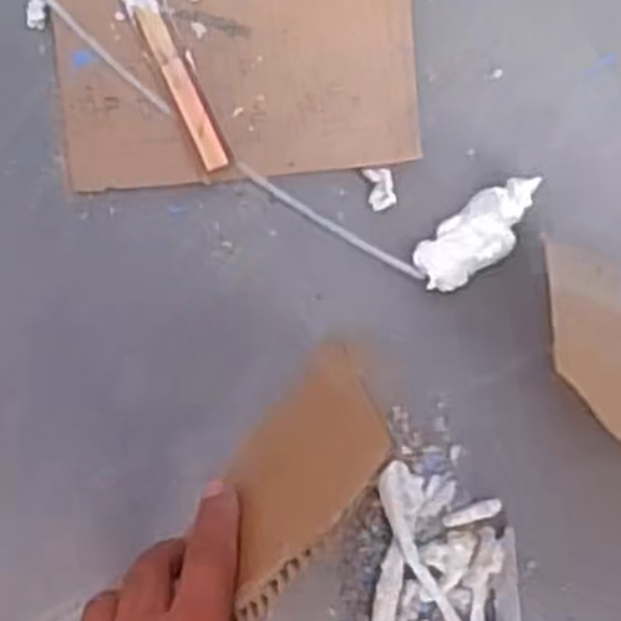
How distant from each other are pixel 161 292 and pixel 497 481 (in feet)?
0.71

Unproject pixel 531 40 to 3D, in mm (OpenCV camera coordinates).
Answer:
(118, -144, 521)

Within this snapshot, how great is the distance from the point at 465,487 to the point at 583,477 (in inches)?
2.63

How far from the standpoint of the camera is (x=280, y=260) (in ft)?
1.78

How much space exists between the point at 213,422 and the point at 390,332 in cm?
11.3

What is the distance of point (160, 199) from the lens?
1.747ft

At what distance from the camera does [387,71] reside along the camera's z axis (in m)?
0.51

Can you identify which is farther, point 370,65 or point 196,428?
point 196,428

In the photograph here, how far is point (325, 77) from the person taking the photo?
0.52 meters

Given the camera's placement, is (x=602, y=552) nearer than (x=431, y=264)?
No

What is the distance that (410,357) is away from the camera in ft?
1.83

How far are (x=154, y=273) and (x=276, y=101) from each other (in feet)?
0.39

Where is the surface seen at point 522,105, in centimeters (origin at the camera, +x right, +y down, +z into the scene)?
(11.4, -11.0, 52.9)

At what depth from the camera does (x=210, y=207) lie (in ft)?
1.75

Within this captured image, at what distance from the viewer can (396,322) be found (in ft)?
1.82

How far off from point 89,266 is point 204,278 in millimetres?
65

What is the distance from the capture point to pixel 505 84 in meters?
0.53

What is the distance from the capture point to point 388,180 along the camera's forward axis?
0.52 meters

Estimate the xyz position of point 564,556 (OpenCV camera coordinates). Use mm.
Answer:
(143, 139, 586)
